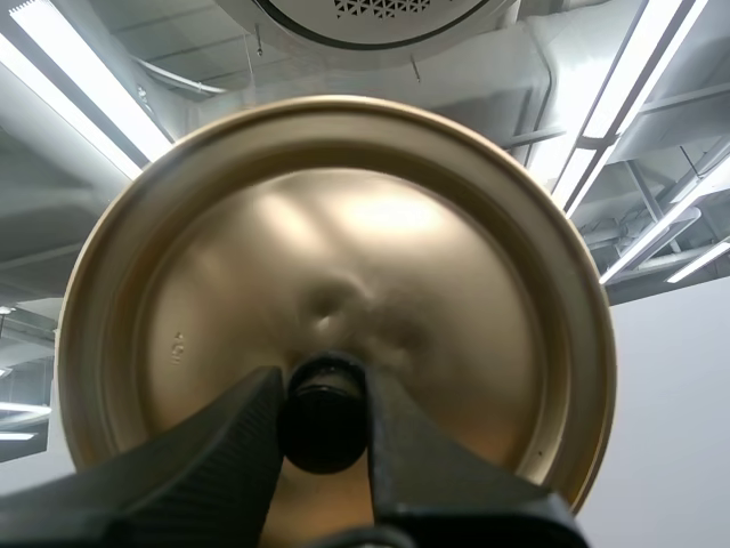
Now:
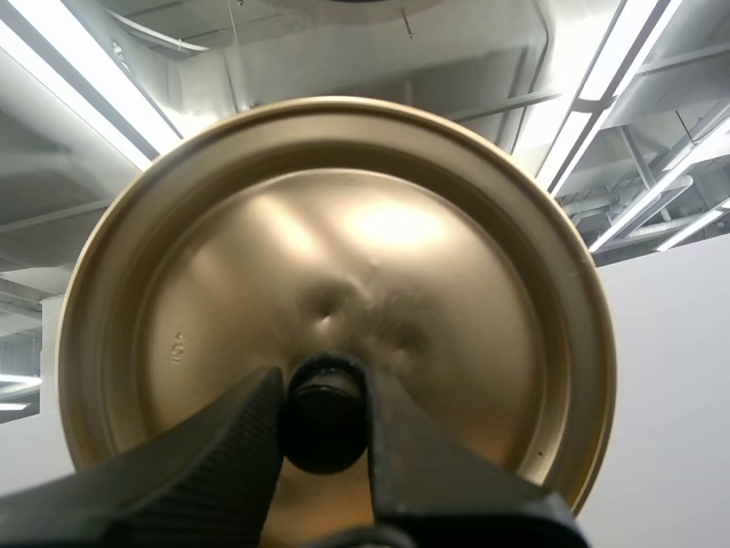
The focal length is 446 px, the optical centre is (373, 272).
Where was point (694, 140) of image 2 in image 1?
[699, 174]
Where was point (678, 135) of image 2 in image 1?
[683, 169]
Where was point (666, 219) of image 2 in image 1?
[676, 251]
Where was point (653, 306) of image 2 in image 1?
[651, 350]
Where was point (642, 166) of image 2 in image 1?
[649, 198]
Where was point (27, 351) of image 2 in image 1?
[38, 379]
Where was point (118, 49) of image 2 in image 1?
[142, 93]
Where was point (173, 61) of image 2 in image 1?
[193, 102]
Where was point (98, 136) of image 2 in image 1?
[119, 173]
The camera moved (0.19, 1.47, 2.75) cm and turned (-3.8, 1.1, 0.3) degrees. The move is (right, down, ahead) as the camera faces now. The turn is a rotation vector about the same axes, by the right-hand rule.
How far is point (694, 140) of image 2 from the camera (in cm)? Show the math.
In image 1: (699, 174)
Lens distortion: small
Corrected for the turn = (699, 174) rotated by (3.8, -1.1, -0.3) degrees = (691, 142)
Parallax in x = 691 − 694 = -3 px, too small to triangulate
Depth by eye ≈ 330.2 cm
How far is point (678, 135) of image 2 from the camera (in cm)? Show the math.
In image 1: (683, 169)
Lens distortion: small
Corrected for the turn = (683, 169) rotated by (3.8, -1.1, -0.3) degrees = (675, 137)
Parallax in x = 675 − 678 = -3 px, too small to triangulate
Depth by eye ≈ 354.4 cm
